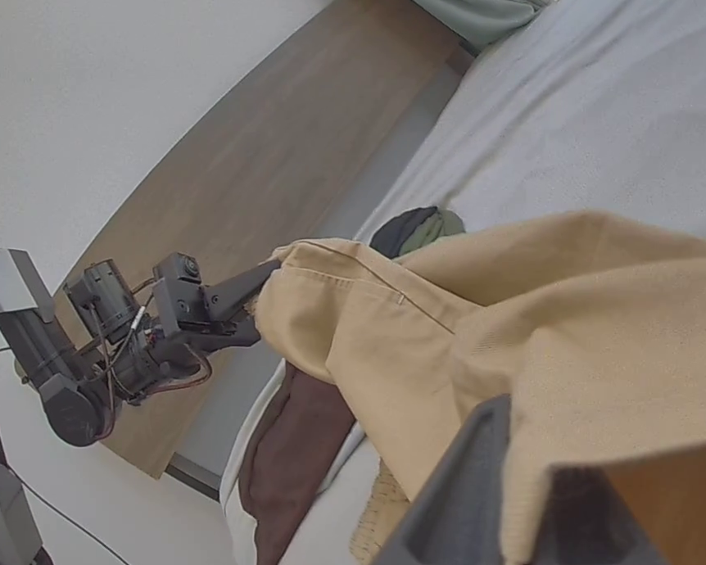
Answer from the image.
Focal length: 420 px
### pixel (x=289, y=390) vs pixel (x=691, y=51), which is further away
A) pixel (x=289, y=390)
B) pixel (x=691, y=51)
A) pixel (x=289, y=390)

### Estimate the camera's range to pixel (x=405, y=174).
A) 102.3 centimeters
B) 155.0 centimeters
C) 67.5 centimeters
A) 102.3 centimeters

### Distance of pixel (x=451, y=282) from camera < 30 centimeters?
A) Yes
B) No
A) Yes

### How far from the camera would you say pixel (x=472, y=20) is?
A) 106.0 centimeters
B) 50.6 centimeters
A) 106.0 centimeters

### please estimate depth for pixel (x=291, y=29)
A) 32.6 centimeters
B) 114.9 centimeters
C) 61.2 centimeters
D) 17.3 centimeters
B) 114.9 centimeters

